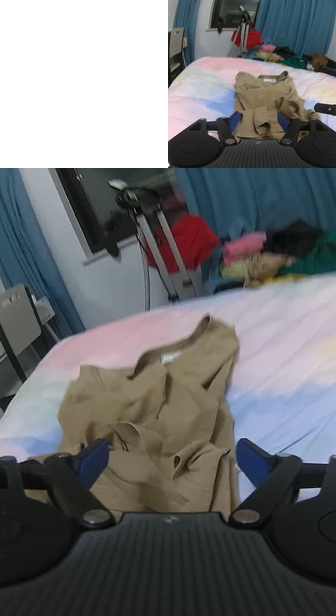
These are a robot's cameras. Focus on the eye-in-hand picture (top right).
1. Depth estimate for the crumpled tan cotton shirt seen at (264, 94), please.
10.6 in from the camera.
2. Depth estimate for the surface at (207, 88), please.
12.8 in from the camera.
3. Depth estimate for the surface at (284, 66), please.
24.6 in from the camera.
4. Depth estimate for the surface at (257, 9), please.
51.4 in from the camera.
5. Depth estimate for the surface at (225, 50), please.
61.7 in from the camera.
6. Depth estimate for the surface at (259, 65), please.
22.9 in from the camera.
